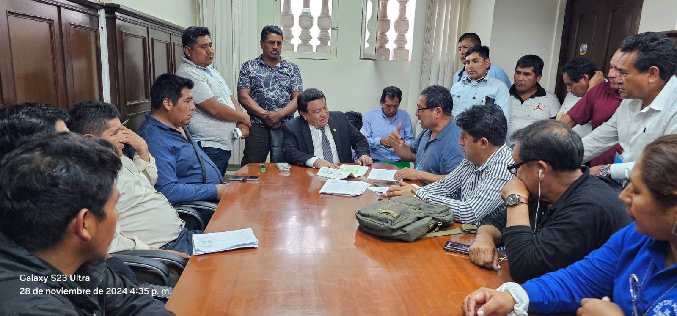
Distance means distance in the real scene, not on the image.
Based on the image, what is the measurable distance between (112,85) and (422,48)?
139 inches

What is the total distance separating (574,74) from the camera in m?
3.51

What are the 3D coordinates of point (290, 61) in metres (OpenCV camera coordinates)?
(-0.65, -1.31, 5.75)

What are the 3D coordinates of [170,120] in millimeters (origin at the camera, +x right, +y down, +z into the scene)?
(-1087, -244, 2758)

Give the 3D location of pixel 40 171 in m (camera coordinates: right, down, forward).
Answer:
(-0.66, 0.03, 0.95)

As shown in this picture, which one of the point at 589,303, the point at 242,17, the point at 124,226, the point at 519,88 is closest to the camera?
the point at 589,303

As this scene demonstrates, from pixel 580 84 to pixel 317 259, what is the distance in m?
2.96

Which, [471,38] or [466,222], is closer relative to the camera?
[466,222]

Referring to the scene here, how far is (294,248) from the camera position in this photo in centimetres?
174

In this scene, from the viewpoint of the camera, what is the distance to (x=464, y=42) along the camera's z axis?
440cm

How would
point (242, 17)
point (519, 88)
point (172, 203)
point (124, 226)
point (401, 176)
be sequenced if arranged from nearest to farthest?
1. point (124, 226)
2. point (172, 203)
3. point (401, 176)
4. point (519, 88)
5. point (242, 17)

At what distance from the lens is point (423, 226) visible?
6.11ft

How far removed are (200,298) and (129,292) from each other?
0.21 metres

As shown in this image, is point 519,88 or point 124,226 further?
point 519,88

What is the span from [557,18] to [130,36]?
14.1 ft

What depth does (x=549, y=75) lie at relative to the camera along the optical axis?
15.7 feet

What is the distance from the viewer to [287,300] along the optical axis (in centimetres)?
135

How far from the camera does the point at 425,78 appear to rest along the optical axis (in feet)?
17.4

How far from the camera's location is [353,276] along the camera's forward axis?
1.53 m

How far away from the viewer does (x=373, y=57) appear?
560cm

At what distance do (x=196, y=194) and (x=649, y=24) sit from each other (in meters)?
3.69

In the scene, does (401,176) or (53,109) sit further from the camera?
(401,176)

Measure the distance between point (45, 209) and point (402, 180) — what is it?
2311 millimetres
